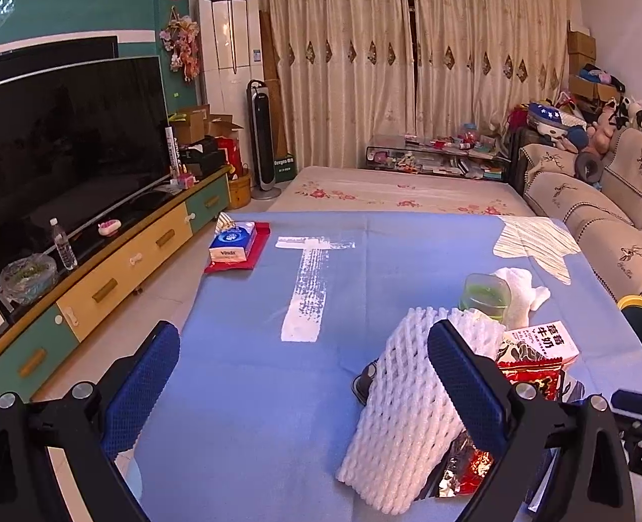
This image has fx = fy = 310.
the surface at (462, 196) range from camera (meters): 1.981
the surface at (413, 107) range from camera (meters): 2.554
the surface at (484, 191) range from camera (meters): 2.065
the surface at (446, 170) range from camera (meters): 2.325
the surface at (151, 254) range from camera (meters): 1.480
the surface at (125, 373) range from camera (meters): 0.068
